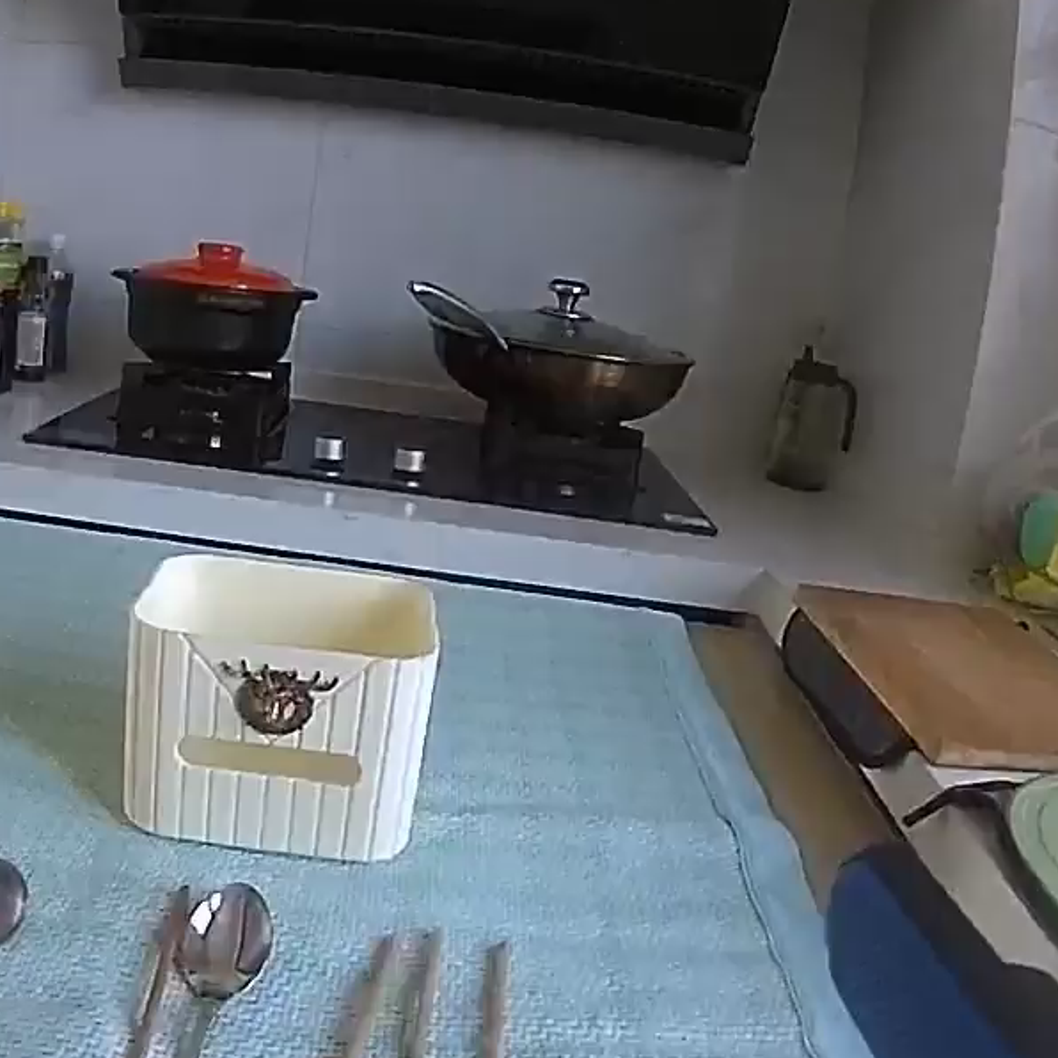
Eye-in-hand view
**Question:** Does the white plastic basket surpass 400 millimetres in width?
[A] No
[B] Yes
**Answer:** A

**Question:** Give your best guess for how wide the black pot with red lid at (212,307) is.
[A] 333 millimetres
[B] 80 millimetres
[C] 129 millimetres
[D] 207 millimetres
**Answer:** D

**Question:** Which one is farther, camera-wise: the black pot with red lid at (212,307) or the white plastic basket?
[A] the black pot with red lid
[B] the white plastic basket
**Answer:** A

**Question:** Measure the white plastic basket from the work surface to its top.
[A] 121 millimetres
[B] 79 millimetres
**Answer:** A

